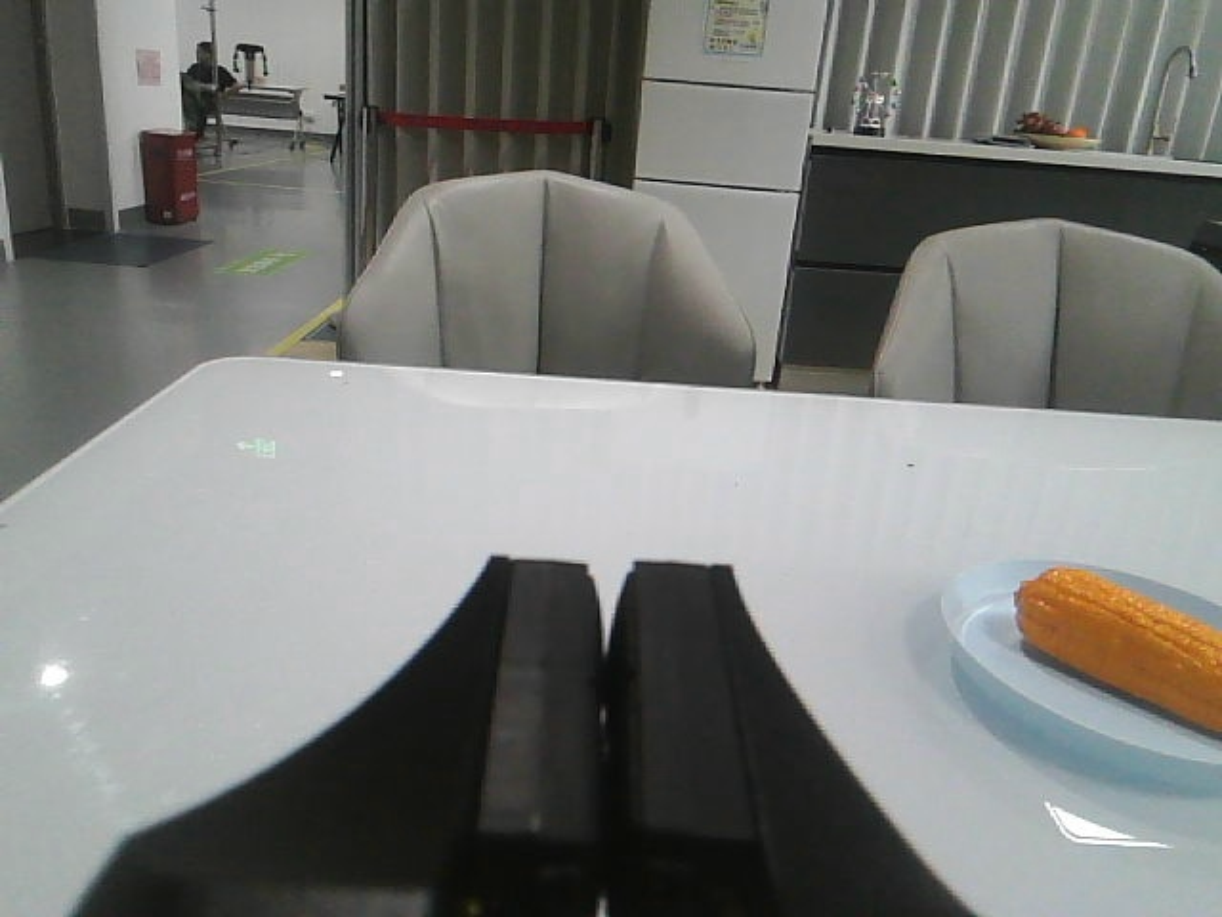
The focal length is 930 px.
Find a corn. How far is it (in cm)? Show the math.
Pixel: (1110, 631)
Opposite edges: (1108, 685), (1148, 598)
Size in pixels = √((1148 − 1108)² + (685 − 598)²) = 96 px
True size ≈ 4.9 cm
Distance = focal length × true size ÷ size in pixels = 930 × 4.9 ÷ 96 = 47.5 cm
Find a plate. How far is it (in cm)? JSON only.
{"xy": [1083, 717], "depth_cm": 45.1}
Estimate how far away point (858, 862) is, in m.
0.07
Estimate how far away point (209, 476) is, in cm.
64.3
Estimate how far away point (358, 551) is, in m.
0.56
